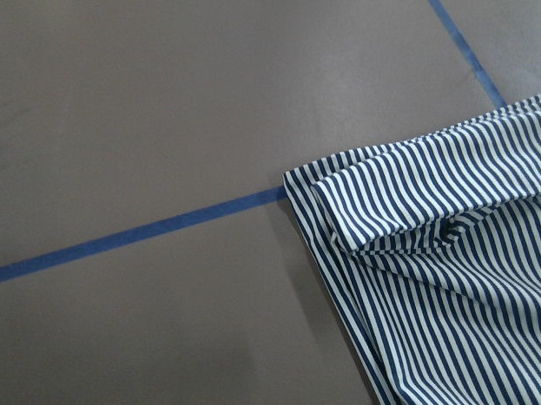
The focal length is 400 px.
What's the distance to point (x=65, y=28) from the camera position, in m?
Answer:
~0.337 m
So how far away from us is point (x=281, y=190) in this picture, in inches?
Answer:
~11.2 in
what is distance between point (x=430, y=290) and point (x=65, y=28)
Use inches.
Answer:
~13.7 in
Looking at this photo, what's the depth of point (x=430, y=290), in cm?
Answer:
~25.8 cm
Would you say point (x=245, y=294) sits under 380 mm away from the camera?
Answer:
Yes
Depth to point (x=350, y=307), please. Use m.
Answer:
~0.253 m
